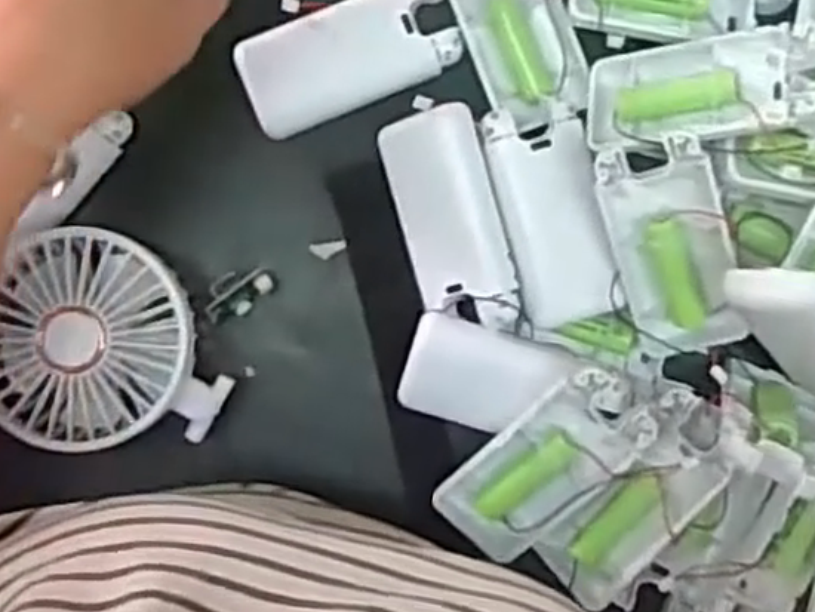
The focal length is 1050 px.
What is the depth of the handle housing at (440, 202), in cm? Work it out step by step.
Endpoints: (430, 107), (491, 328)
True size ~ 9.6 cm
Size in the image = sqrt((491 - 430)**2 + (328 - 107)**2) = 229 px
Distance = focal length * true size / size in the image = 1050 * 9.6 / 229 = 44.0 cm
